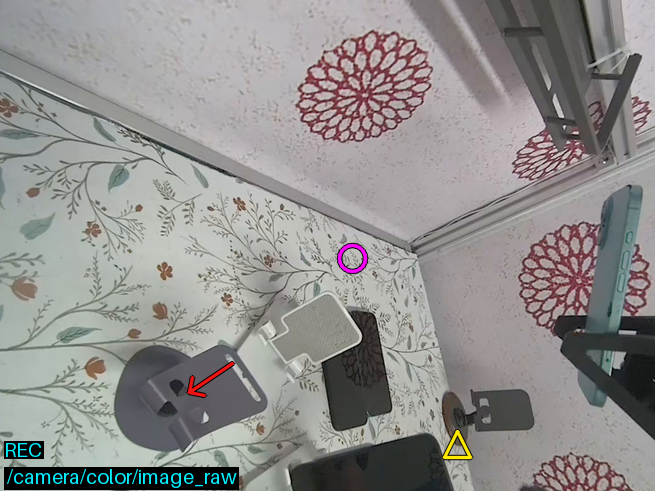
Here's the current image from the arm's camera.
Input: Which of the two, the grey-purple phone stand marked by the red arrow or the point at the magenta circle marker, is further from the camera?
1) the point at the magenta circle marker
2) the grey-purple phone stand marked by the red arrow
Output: 1
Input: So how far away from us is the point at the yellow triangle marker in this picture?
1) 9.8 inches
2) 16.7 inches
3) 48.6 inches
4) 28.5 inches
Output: 4
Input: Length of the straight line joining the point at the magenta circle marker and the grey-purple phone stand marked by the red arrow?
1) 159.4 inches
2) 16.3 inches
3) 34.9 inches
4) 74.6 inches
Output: 2
